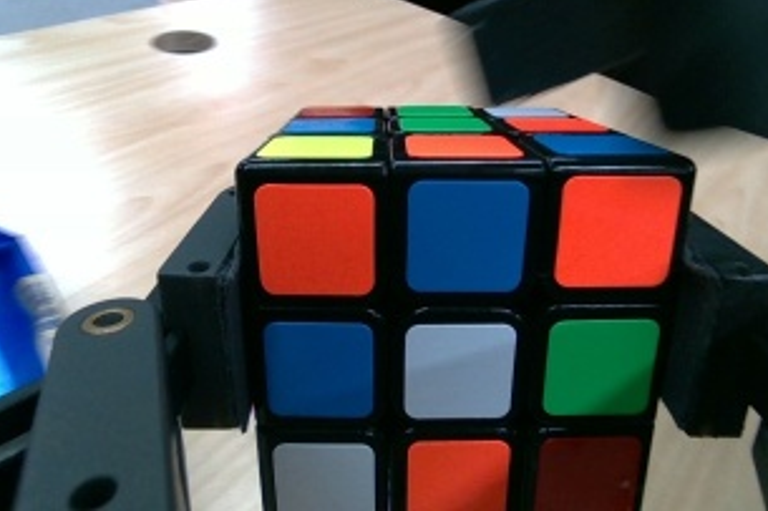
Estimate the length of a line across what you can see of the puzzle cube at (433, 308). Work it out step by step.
Actual span: about 5.9 cm
Edges: (245, 308), (668, 308)
Span in the image = 668 - 245 = 423 px
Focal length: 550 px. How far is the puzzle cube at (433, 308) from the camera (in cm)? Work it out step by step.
Depth = focal length * actual span / span in the image = 550 * 5.9 / 423 = 7.7 cm
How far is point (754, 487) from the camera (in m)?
0.19
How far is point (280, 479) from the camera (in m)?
0.08
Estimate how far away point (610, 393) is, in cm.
7.9
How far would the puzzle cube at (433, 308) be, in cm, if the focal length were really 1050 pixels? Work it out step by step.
Depth = focal length * actual span / span in the image = 1050 * 5.9 / 423 = 14.6 cm
